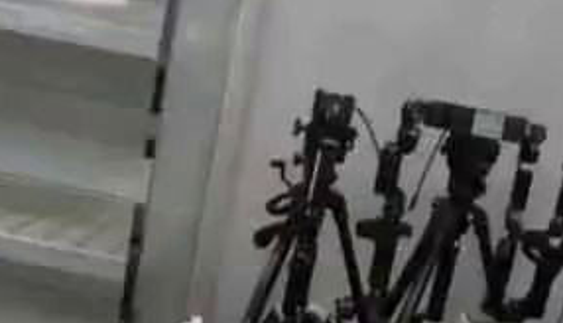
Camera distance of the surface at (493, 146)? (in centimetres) approximately 115 centimetres
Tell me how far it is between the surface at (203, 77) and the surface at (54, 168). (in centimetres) approximately 48 centimetres
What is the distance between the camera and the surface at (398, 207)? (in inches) approximately 45 inches
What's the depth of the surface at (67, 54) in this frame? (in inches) approximately 56 inches
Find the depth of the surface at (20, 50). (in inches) approximately 56 inches
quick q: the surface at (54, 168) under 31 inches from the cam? nope
